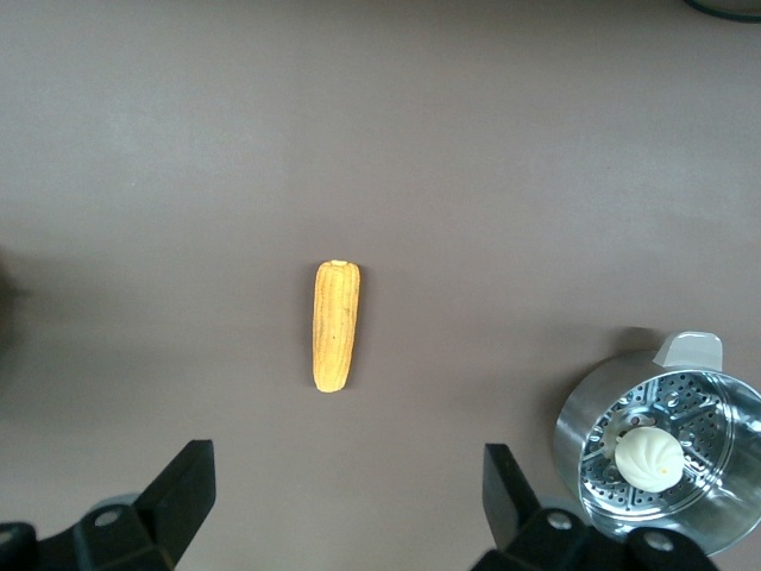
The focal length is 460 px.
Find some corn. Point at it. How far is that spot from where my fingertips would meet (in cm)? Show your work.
Where the fingertips would meet: pixel (353, 455), depth ~ 16.4 cm
Corn: pixel (337, 284), depth ~ 51.6 cm
Ahead = object depth - fingertip depth = 51.6 - 16.4 = 35.2 cm
Right of the fingertips ~ -4.1 cm
Down from the fingertips ~ -6.3 cm
Total distance = sqrt(ahead**2 + right**2 + down**2) = sqrt(35.2**2 + (-4.1)**2 + (-6.3)**2) = 36.0 cm
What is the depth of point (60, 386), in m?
0.57
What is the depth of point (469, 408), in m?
0.58
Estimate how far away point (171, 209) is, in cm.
54.0
